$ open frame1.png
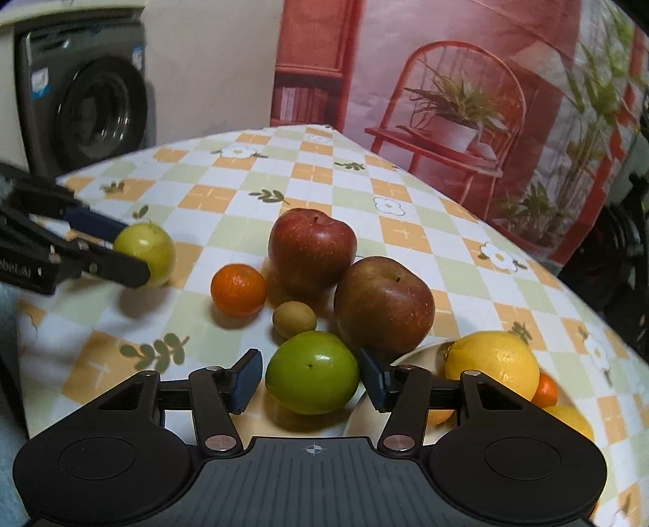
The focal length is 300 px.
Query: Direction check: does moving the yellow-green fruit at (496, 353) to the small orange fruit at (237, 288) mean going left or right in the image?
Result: left
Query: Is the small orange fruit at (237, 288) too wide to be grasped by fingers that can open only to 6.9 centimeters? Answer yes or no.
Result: no
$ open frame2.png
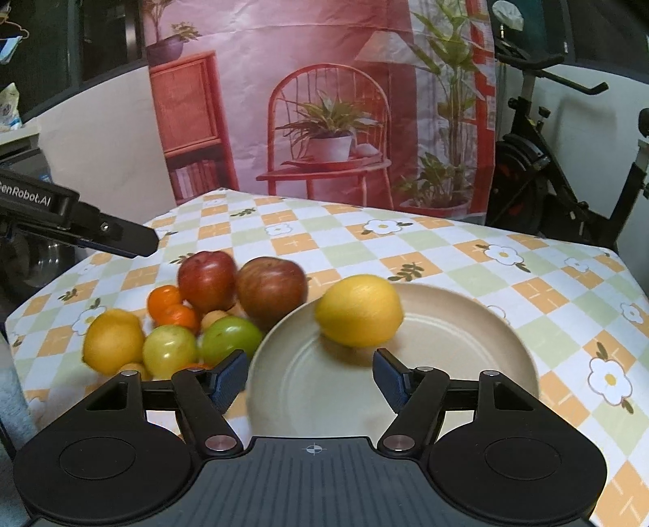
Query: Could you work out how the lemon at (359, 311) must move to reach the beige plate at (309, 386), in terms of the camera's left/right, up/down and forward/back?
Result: left: 3.5 centimeters; down: 5.4 centimeters; back: 0.0 centimeters
